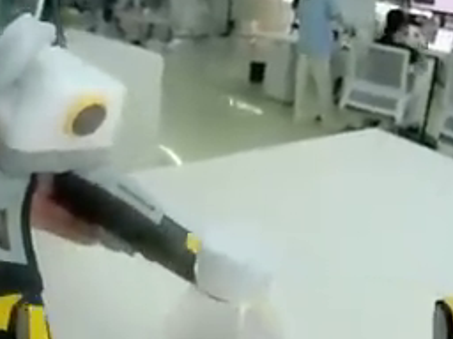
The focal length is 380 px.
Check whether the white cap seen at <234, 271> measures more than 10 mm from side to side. yes
